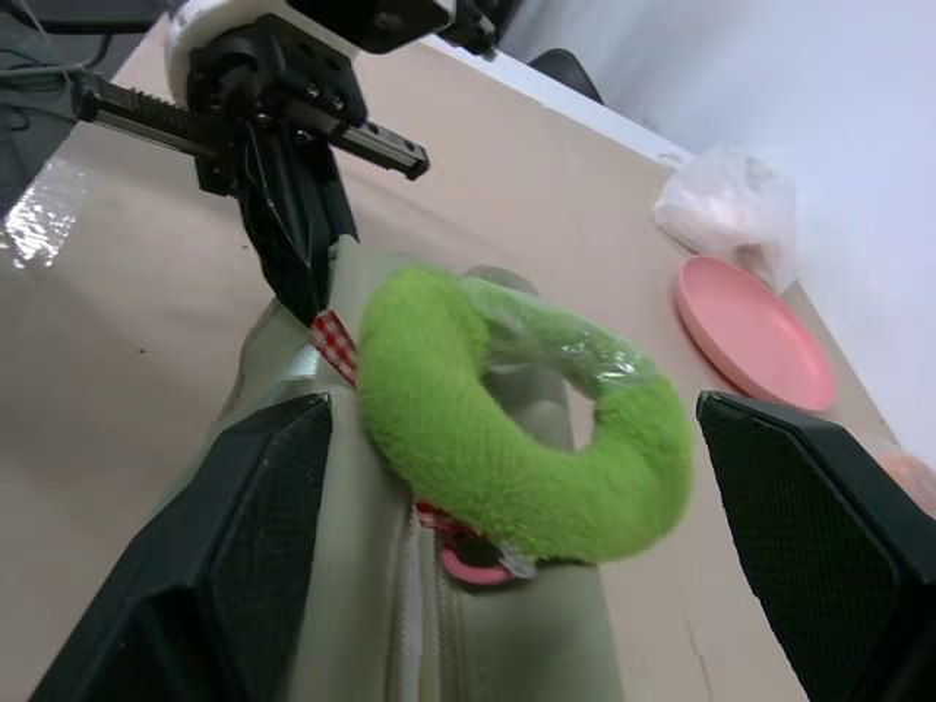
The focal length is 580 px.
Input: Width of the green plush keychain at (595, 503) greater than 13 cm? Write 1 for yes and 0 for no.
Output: 0
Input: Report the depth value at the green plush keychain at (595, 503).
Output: From the viewpoint of this photo, the green plush keychain at (595, 503) is 10.7 cm away.
